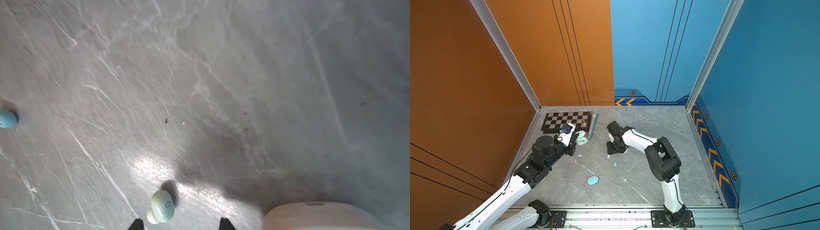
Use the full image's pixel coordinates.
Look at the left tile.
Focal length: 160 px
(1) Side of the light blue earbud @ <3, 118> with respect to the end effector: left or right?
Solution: left
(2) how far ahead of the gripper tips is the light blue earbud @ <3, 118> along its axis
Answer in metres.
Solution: 0.077
